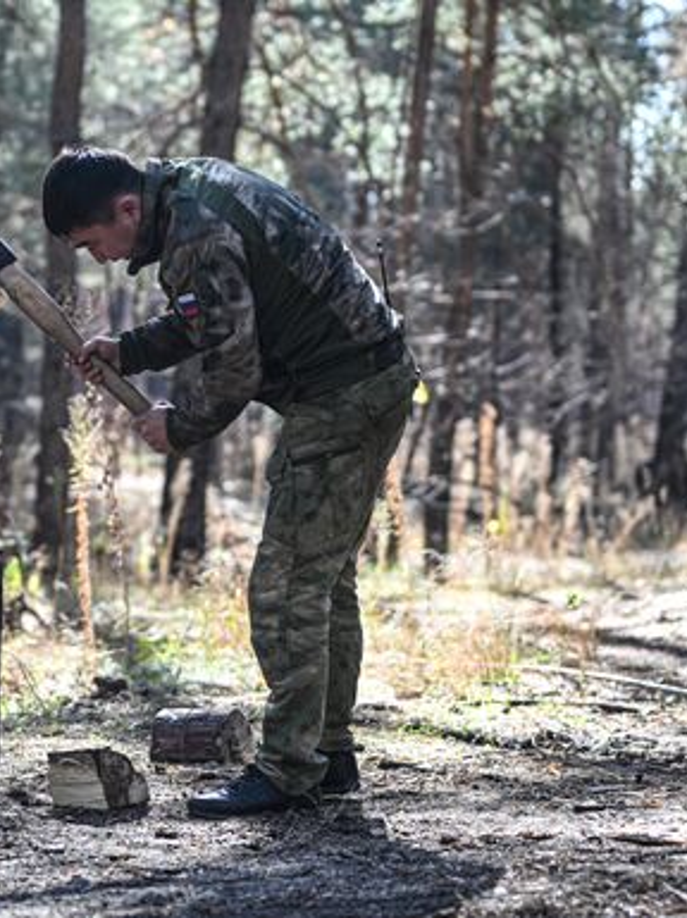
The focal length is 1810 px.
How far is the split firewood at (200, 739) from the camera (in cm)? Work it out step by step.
Edges: (150, 735), (251, 735)
Real size ≈ 36.6 cm
Size in the image = 251 - 150 = 101 px
Depth = focal length * real size / size in the image = 1810 * 36.6 / 101 = 655.9 cm
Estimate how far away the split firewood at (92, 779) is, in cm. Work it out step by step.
Edges: (48, 787), (146, 780)
Real size ≈ 31.2 cm
Size in the image = sqrt((146 - 48)^2 + (787 - 780)^2) = 98 px
Depth = focal length * real size / size in the image = 1810 * 31.2 / 98 = 576.2 cm
